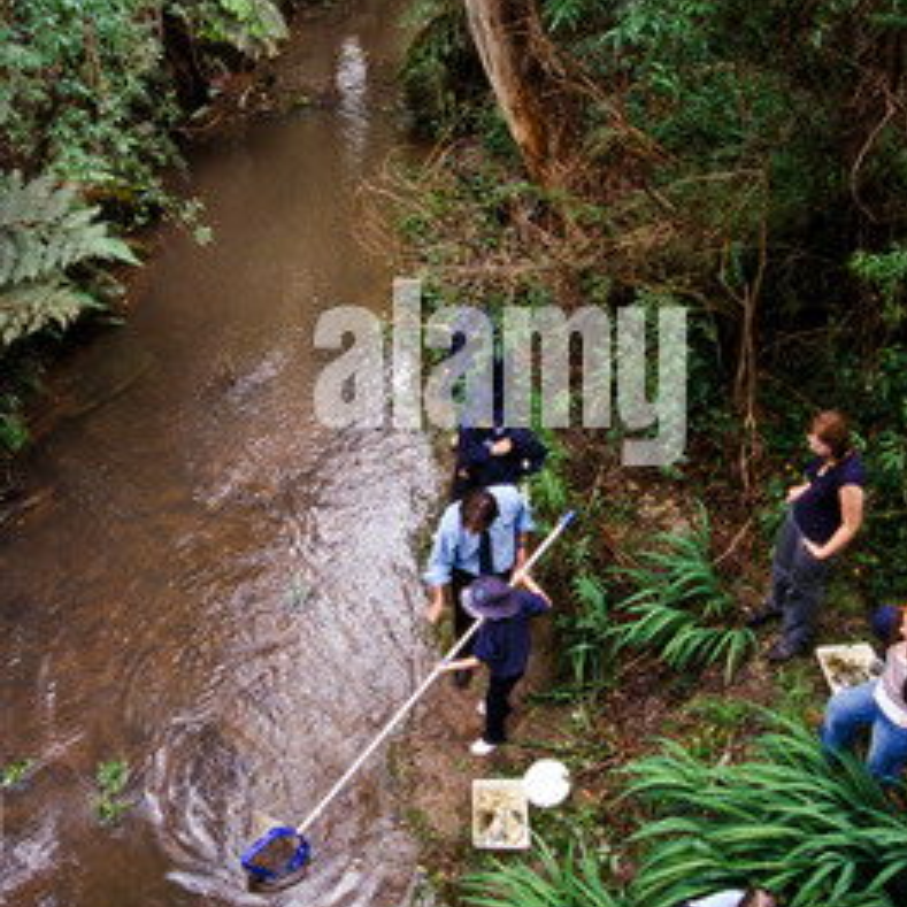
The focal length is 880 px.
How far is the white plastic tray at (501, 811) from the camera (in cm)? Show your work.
Edges: (501, 778), (501, 852)
True span ≈ 36.4 cm
Span in the image = 852 - 778 = 74 px
Distance = focal length * true span / span in the image = 880 * 36.4 / 74 = 432.9 cm
